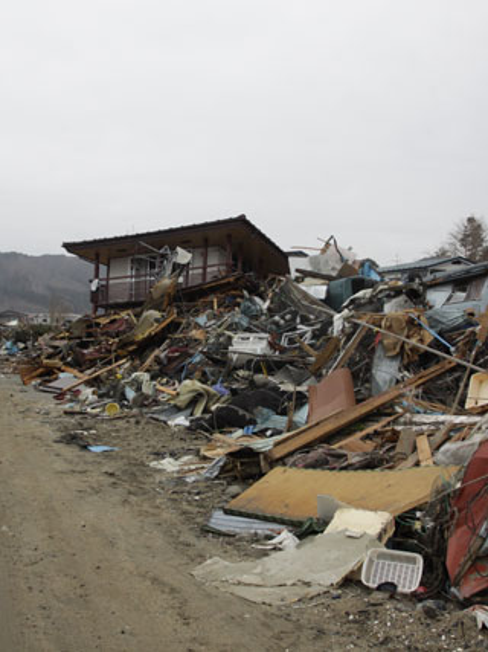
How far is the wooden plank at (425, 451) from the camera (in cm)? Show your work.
Opposite edges: (421, 434), (427, 465)
Physical size ≈ 34.6 cm
Size in the image = √((427 − 421)² + (465 − 434)²) = 32 px
Focal length ≈ 570 px
Depth = focal length × physical size / size in the image = 570 × 34.6 / 32 = 616.3 cm
